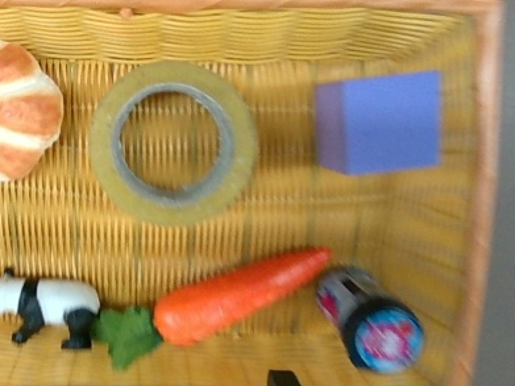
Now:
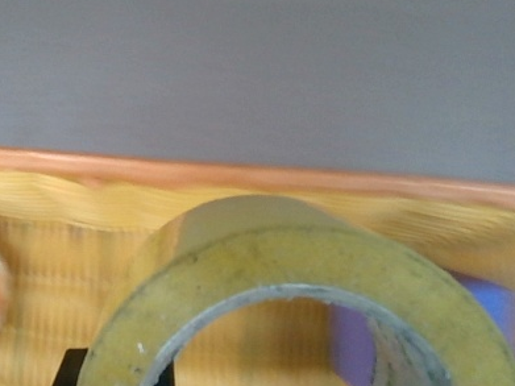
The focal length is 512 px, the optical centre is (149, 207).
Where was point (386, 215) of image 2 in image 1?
[350, 27]
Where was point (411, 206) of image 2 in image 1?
[367, 15]
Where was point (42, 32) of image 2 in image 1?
out of view
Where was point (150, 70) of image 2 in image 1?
out of view
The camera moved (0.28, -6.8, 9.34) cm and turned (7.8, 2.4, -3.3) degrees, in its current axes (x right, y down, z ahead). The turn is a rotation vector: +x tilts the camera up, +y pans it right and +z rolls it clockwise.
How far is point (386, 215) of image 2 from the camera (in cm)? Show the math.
In image 1: (350, 27)
Lens distortion: small
Without the rotation = (350, 27) rotated by (-7.8, -2.4, 3.3) degrees = (327, 115)
Disparity in y = 115 − 215 = -100 px
Pixels from centre = 115 − 207 = -92 px
Depth = (focal length × move down − pixels from centre × move ahead) ÷ disparity = (512 × (-6.8) − (-92) × 9.34) ÷ (-100) = (-3481.6 − (-859.28)) ÷ (-100) = -2622.32 ÷ (-100) = 26.2 cm
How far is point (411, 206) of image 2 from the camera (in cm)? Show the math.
In image 1: (367, 15)
Lens distortion: small
Without the rotation = (367, 15) rotated by (-7.8, -2.4, 3.3) degrees = (342, 105)
Disparity in y = 105 − 206 = -101 px
Pixels from centre = 105 − 207 = -102 px
Depth = (focal length × move down − pixels from centre × move ahead) ÷ disparity = (512 × (-6.8) − (-102) × 9.34) ÷ (-101) = (-3481.6 − (-952.68)) ÷ (-101) = -2528.92 ÷ (-101) = 25.0 cm
